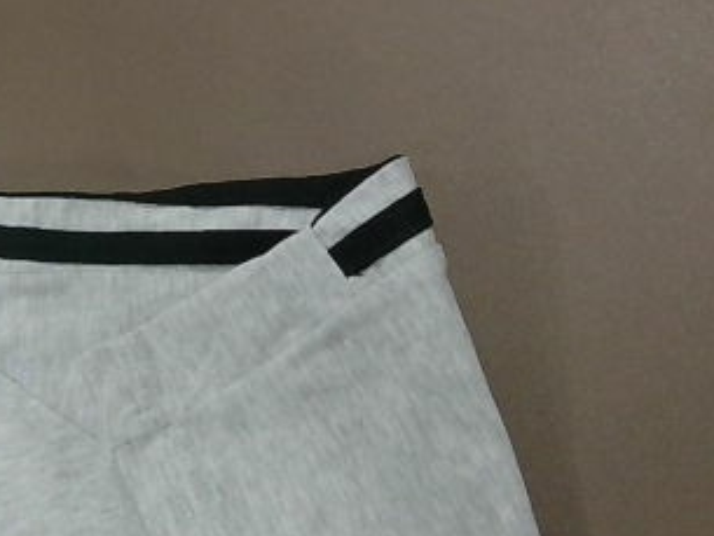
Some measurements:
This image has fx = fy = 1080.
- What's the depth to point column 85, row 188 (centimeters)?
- approximately 38.2 centimeters
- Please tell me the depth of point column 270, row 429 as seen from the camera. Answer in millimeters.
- approximately 334 millimeters
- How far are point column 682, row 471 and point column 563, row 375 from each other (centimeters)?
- approximately 4.1 centimeters
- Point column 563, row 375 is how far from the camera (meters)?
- approximately 0.316 meters
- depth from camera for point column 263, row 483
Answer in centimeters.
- approximately 33.0 centimeters
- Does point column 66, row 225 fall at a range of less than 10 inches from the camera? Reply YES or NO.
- NO
